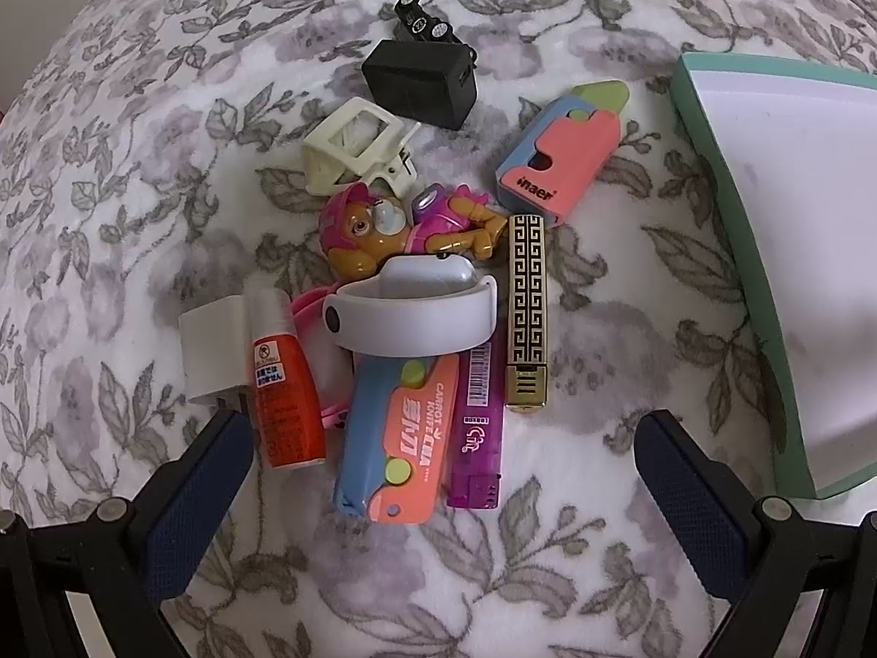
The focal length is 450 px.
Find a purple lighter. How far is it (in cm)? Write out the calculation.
Location: (479, 434)
Endpoints: (454, 419), (503, 421)
Apparent size = sqrt((503 - 454)^2 + (421 - 419)^2) = 49 px
Physical size ≈ 1.9 cm
Distance = focal length * physical size / apparent size = 450 * 1.9 / 49 = 17.4 cm
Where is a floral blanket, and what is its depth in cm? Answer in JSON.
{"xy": [101, 193], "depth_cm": 26.2}
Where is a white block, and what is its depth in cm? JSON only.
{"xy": [215, 357], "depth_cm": 17.5}
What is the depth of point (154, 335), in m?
0.21
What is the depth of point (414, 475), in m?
0.15
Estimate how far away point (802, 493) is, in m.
0.12
